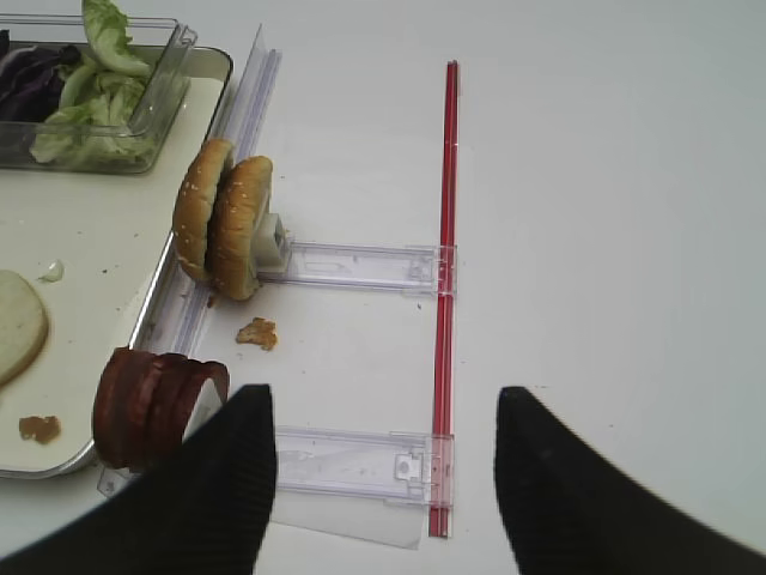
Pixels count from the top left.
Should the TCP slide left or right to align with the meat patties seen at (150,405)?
left
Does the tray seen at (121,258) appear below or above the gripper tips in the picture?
above
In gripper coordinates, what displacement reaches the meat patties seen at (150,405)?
left 11.4 centimetres, then down 9.3 centimetres, then forward 14.4 centimetres
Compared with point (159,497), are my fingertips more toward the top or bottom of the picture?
top
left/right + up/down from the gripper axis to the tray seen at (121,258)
left 18.1 centimetres, then down 6.8 centimetres
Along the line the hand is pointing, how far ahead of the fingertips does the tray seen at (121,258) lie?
28.3 centimetres
